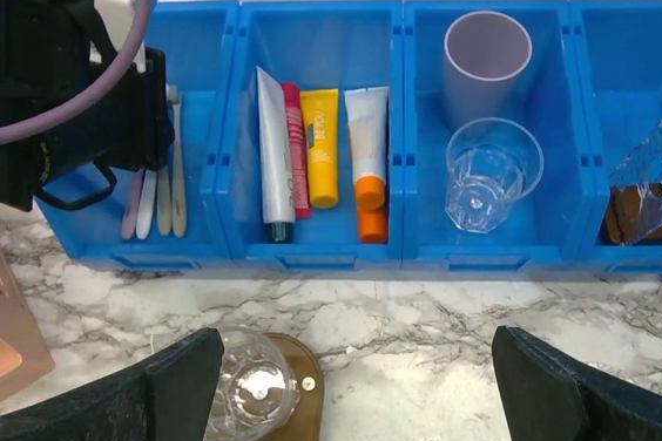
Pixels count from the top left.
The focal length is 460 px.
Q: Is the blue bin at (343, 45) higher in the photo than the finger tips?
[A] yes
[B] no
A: [A] yes
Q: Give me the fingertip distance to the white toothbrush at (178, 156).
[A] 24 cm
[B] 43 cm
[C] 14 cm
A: [B] 43 cm
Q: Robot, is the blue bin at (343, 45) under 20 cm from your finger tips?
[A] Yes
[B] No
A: [B] No
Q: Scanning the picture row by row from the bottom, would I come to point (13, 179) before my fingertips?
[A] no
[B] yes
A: [A] no
